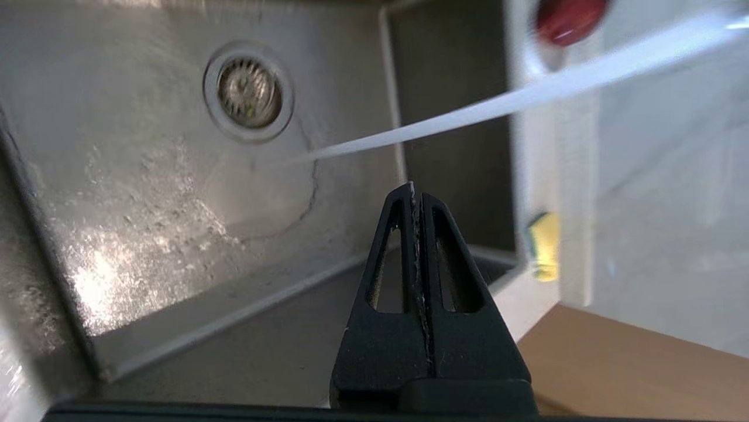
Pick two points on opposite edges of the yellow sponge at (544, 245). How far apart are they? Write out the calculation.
Actual size ≈ 9.8 cm
Endpoints: (543, 213), (547, 281)
Apparent size = √((547 - 543)² + (281 - 213)²) = 68 px
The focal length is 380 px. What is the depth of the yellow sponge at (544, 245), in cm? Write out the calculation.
Depth = focal length × actual size / apparent size = 380 × 9.8 / 68 = 54.8 cm
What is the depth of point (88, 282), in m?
0.395
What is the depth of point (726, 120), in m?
0.437
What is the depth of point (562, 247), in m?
0.601
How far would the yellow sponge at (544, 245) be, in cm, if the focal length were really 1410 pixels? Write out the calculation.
Depth = focal length × actual size / apparent size = 1410 × 9.8 / 68 = 203.2 cm
